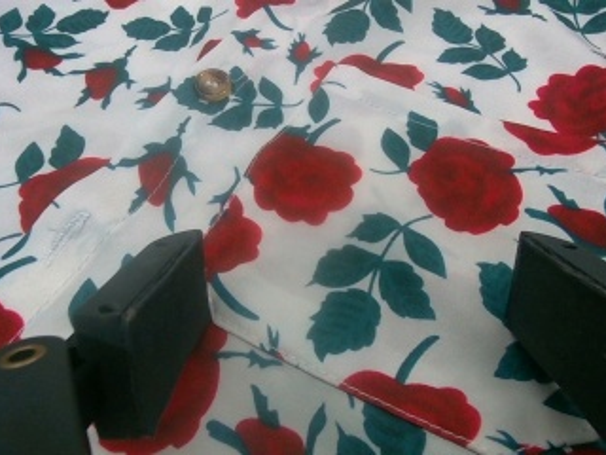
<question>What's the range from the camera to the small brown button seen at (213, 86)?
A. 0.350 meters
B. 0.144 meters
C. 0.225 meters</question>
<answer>B</answer>
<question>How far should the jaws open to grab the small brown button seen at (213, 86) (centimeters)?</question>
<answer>1.2 centimeters</answer>
